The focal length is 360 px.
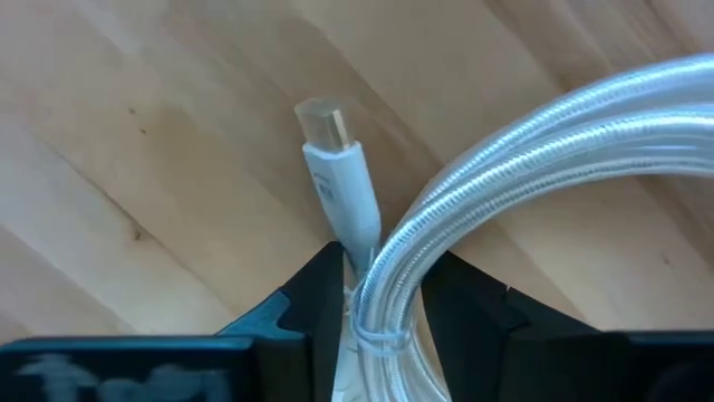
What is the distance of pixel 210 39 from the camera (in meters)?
0.093

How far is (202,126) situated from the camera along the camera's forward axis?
103mm

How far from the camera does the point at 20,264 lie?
0.141 metres

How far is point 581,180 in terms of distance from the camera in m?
0.079

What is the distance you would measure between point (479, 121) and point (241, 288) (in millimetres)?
92

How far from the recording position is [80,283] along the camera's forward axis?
138 millimetres

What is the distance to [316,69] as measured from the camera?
91 mm

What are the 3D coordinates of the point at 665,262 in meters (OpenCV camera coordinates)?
(0.080, 0.016, 0.093)

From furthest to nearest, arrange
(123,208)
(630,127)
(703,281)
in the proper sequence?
(123,208)
(703,281)
(630,127)

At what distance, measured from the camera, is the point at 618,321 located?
10.2 cm

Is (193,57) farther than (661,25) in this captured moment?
Yes

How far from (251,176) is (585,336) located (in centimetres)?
8.8

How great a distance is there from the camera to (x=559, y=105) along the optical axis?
0.249 feet

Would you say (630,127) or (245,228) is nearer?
(630,127)

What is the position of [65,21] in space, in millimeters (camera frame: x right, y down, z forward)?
(-79, -49, 98)

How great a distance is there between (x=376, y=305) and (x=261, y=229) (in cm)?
4.3

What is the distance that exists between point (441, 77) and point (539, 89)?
0.074 ft

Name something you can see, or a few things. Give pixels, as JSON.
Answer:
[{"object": "thin tie", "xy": [374, 335]}]
